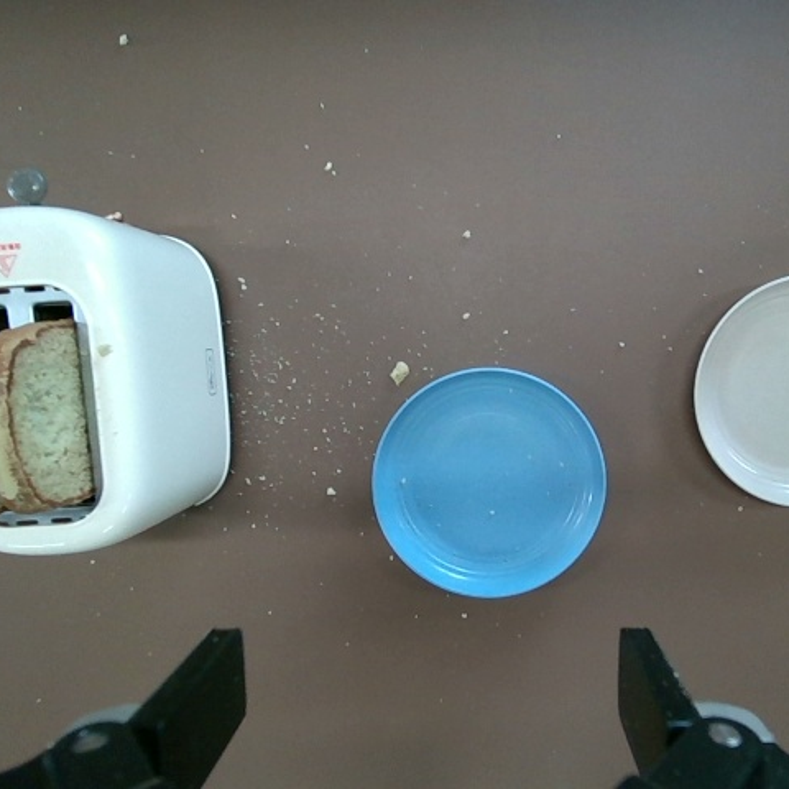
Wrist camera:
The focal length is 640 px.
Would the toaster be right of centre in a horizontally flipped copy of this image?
yes
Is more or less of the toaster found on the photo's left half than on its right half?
more
